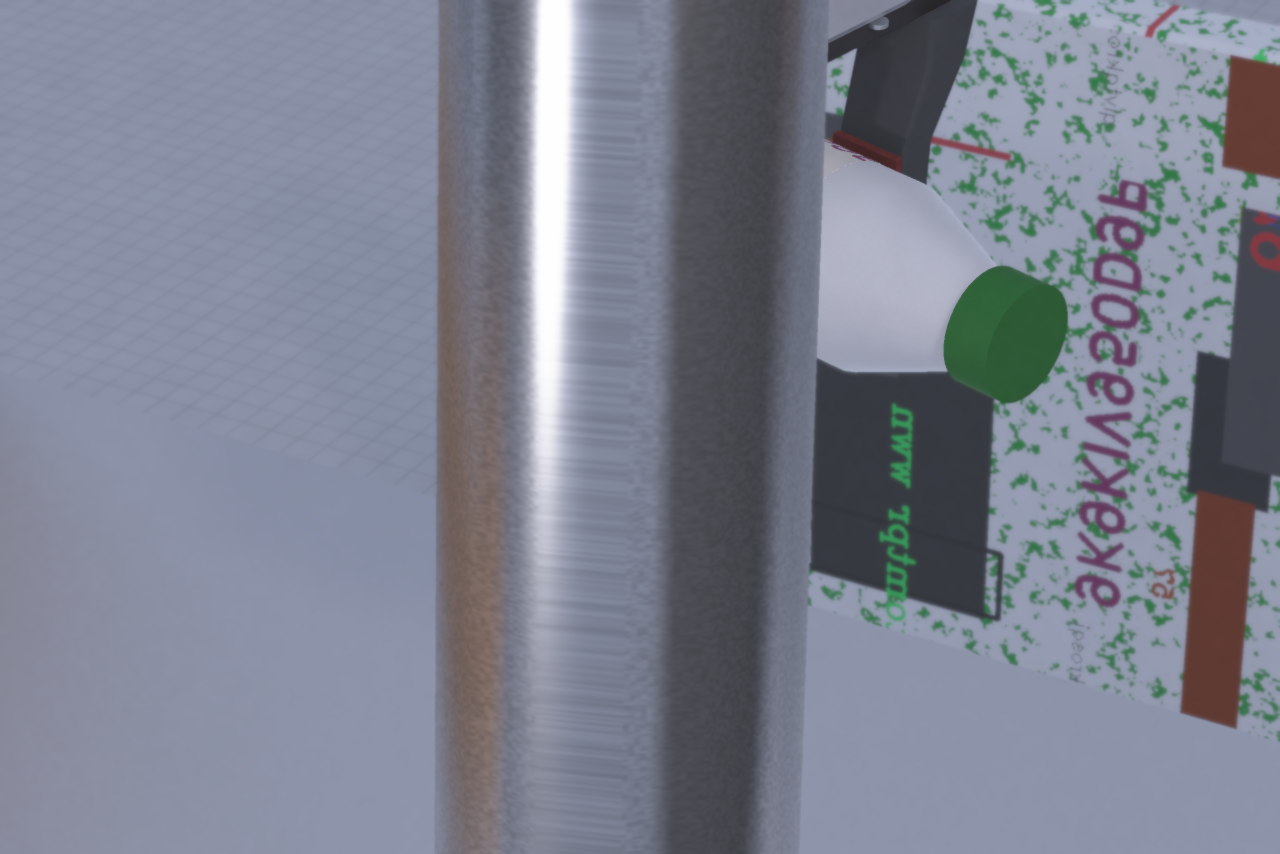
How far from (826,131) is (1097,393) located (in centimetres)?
21.7

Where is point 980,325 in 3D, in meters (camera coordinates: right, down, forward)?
(0.079, -0.024, 0.916)

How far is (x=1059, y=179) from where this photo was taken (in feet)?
7.220

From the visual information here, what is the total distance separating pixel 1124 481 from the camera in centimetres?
226.7

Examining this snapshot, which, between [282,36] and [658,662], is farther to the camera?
[282,36]

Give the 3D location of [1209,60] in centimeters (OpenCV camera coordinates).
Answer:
(30.7, -19.8, 212.1)

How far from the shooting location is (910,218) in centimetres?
93.5

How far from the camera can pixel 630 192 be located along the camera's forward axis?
56.5 cm

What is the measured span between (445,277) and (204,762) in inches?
24.02

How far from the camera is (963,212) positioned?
224.2 centimetres

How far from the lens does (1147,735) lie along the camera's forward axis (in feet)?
3.902

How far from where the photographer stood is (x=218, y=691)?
3.977ft

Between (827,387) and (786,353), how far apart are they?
5.782 feet

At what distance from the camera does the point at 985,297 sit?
918 mm

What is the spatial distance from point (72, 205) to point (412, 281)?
13.85 inches

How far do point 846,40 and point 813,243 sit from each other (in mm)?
357

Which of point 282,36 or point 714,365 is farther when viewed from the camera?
point 282,36

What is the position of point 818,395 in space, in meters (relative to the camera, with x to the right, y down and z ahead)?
(0.107, -0.019, 2.351)

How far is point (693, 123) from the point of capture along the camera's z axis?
56.4 cm

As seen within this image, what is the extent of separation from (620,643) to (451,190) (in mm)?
72
